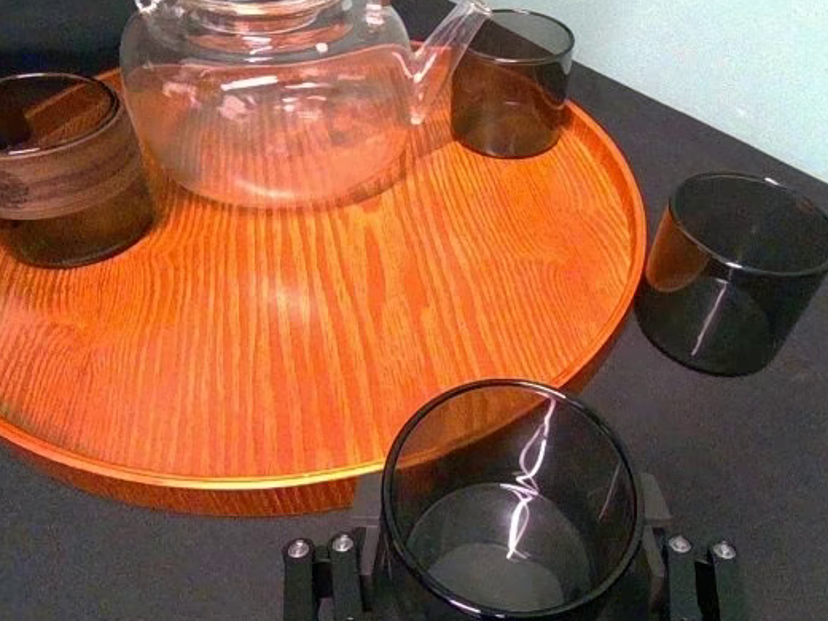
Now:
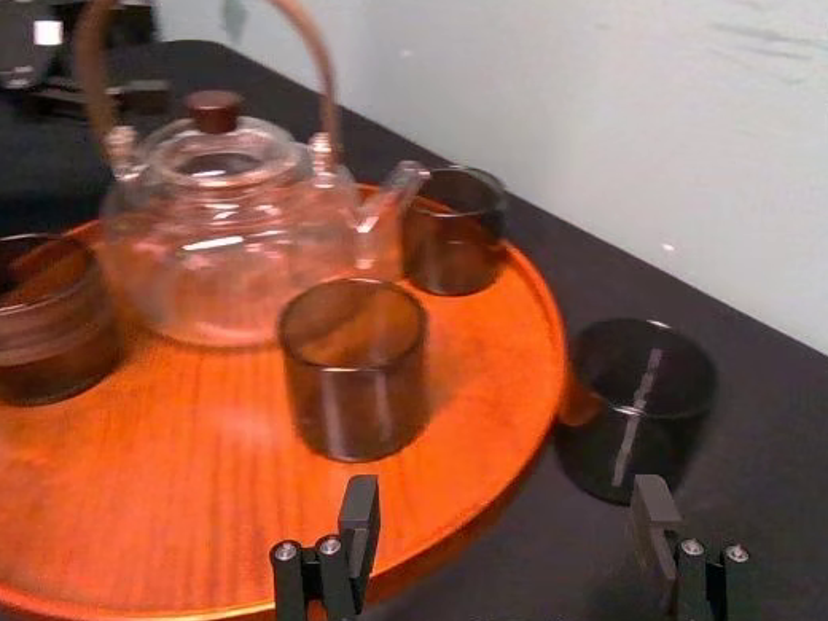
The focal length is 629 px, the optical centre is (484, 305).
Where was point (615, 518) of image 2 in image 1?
[707, 389]
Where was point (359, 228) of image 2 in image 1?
[411, 75]
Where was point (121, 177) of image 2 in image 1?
[142, 8]
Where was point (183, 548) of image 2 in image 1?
[244, 415]
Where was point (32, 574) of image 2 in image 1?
[86, 438]
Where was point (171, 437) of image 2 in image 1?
[217, 302]
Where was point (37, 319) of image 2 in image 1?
[61, 165]
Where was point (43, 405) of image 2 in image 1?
[75, 268]
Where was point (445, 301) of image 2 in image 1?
[503, 164]
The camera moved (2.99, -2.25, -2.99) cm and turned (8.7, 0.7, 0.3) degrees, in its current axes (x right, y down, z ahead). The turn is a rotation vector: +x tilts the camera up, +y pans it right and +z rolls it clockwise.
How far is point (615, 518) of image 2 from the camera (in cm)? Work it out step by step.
Same point in image 1: (707, 389)
Lens distortion: small
With the camera's turn undone = (707, 389) rotated by (-8.7, -0.7, -0.3) degrees = (706, 487)
Parallax in x = 706 - 615 = 91 px
Pixels from centre = 706 - 484 = 222 px
Depth = (focal length · move right - pixels from centre · move ahead) / parallax = (629 · 2.99 - 222 · (-2.99)) / 91 = (1880.71 - (-663.78)) / 91 = 2544.49 / 91 = 28.0 cm
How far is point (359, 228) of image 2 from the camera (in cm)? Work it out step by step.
Same point in image 1: (411, 75)
Lens distortion: small
With the camera's turn undone = (411, 75) rotated by (-8.7, -0.7, -0.3) degrees = (406, 178)
Parallax in y = 178 - 228 = -50 px
Pixels from centre = 178 - 305 = -127 px
Depth = (focal length · move down - pixels from centre · move ahead) / parallax = (629 · (-2.25) - (-127) · (-2.99)) / (-50) = (-1415.25 - 379.73) / (-50) = -1794.98 / (-50) = 35.9 cm
